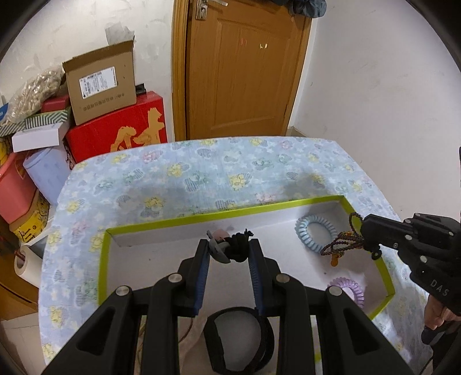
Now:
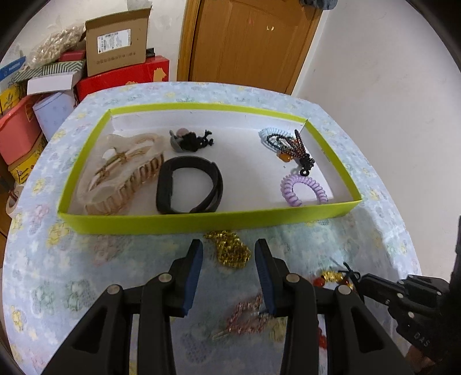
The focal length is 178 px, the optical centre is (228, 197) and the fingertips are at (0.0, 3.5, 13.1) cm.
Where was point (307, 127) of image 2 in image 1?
[342, 204]
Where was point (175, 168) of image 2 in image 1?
[216, 316]
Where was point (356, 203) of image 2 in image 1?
[390, 297]
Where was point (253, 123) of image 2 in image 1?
[286, 215]
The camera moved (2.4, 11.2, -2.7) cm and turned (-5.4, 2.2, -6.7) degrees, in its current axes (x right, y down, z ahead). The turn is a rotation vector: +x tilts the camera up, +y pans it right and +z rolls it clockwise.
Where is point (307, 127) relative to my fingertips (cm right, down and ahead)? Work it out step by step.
Same point in image 1: (342, 204)
Lens distortion: too large to triangulate
Estimated depth ≈ 23.2 cm
Right of the camera ≈ 11.8 cm
Down from the camera ≈ -10.5 cm
From the fingertips = (right, down, depth) − fingertips = (11.8, -10.5, 23.2) − (0.0, 3.5, 13.1) = (11.8, -14.0, 10.1) cm
If I closed now, would that point be between the fingertips? no
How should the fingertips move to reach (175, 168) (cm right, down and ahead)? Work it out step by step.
Same point in image 1: (216, 316)
Lens distortion: too large to triangulate
Estimated depth ≈ 15.9 cm
Right of the camera ≈ -4.9 cm
Down from the camera ≈ -2.7 cm
From the fingertips = (right, down, depth) − fingertips = (-4.9, -2.7, 15.9) − (0.0, 3.5, 13.1) = (-4.9, -6.2, 2.8) cm
If I closed now, would that point be between the fingertips? no
